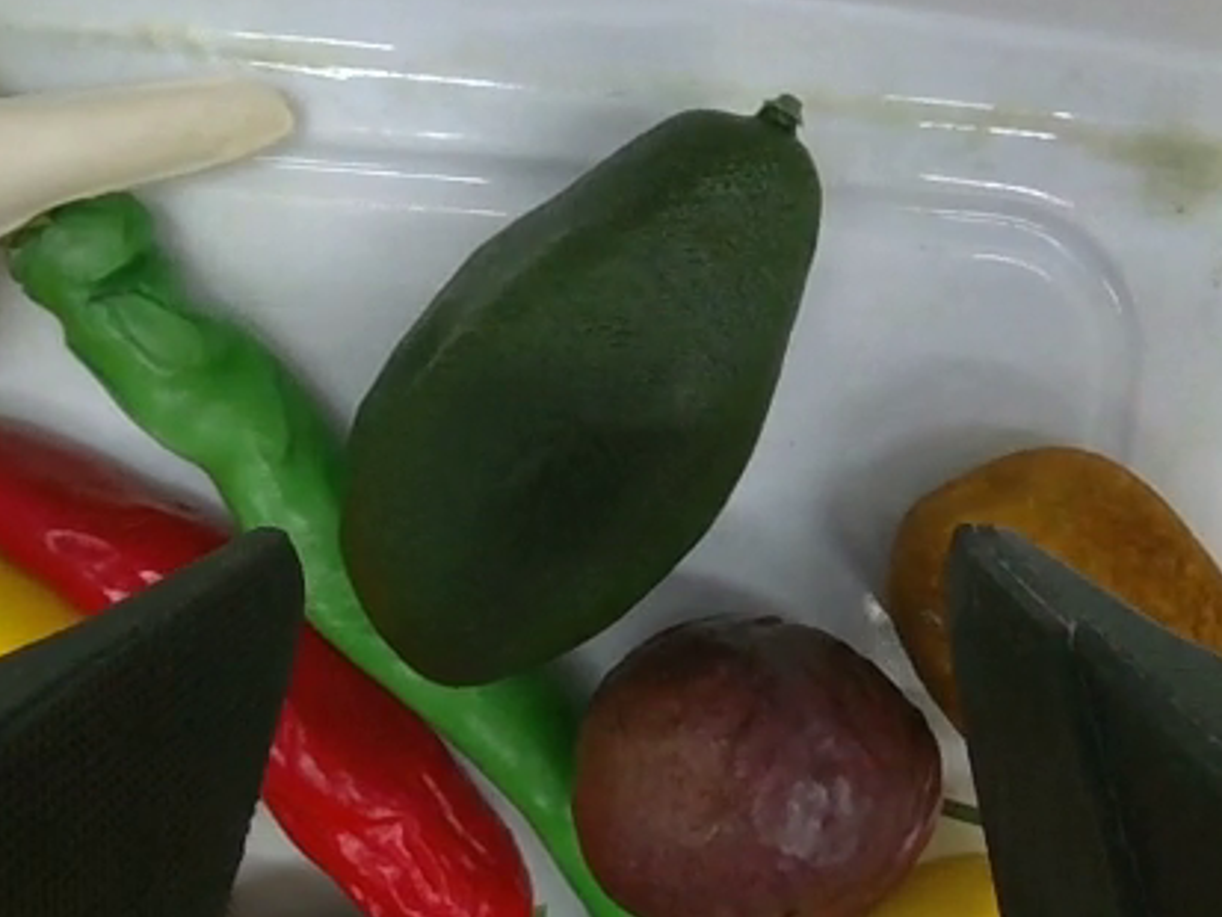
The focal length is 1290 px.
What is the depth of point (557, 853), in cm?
23.0
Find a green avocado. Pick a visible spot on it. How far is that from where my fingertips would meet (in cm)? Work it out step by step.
Where the fingertips would meet: at (621, 554), depth ~ 14.9 cm
Green avocado: at (563, 409), depth ~ 18.0 cm
Ahead = object depth - fingertip depth = 18.0 - 14.9 = 3.1 cm
Right of the fingertips ~ -1.0 cm
Down from the fingertips ~ -1.6 cm
Straight-line distance = sqrt(ahead**2 + right**2 + down**2) = sqrt(3.1**2 + (-1.0)**2 + (-1.6)**2) = 3.6 cm
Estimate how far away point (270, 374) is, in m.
0.218
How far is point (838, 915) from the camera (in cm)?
20.5
